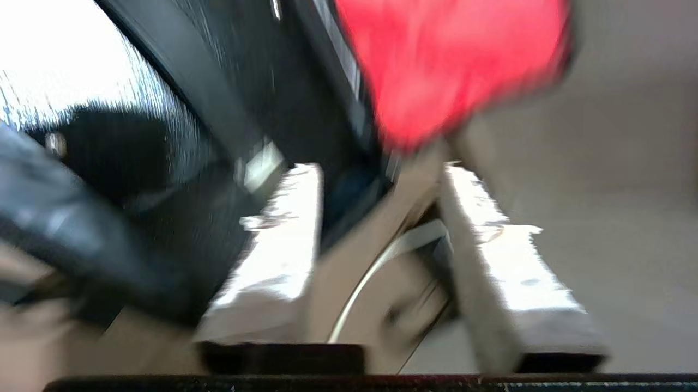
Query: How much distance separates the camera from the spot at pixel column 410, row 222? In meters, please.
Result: 0.537 m.
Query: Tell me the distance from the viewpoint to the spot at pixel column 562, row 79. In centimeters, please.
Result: 37.5 cm.
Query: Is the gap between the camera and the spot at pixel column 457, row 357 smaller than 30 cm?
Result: Nope.
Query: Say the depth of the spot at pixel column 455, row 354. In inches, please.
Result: 23.7 in.
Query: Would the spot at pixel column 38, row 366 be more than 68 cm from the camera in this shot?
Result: Nope.
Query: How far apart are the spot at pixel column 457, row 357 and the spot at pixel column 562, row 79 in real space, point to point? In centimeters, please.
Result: 46.4 cm.
